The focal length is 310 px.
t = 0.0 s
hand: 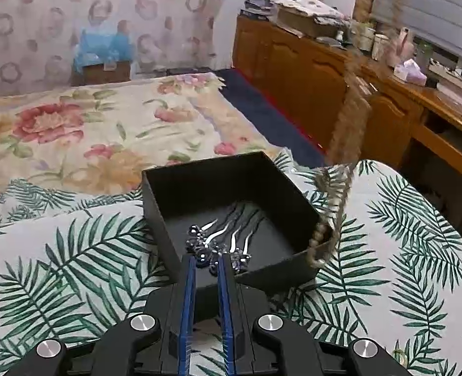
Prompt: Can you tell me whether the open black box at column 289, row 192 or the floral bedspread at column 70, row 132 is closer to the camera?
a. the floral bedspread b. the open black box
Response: b

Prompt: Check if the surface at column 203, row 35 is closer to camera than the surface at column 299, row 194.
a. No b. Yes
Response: a

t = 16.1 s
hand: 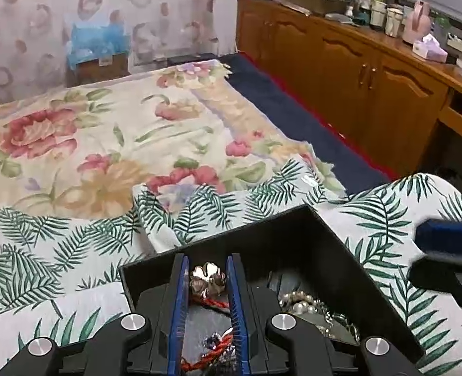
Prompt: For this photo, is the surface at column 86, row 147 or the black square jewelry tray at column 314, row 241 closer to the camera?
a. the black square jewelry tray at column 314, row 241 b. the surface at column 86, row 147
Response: a

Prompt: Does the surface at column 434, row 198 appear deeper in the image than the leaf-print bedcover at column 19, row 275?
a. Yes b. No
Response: b

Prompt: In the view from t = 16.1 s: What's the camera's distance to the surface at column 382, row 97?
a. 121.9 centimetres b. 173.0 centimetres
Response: a

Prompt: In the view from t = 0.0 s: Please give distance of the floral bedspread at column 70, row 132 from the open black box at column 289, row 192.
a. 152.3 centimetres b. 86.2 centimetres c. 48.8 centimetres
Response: b

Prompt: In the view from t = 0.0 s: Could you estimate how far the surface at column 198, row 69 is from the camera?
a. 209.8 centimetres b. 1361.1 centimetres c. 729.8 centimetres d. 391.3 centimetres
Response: a

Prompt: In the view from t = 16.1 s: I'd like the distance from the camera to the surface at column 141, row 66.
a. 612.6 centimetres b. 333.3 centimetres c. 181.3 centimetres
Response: c

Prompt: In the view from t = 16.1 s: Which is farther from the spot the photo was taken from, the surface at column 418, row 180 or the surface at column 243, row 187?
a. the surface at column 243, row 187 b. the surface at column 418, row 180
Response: a

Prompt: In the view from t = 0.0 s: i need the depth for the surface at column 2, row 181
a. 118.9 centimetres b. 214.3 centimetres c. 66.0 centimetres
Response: c

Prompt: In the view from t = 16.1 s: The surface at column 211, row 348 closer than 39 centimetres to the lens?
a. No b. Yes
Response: b

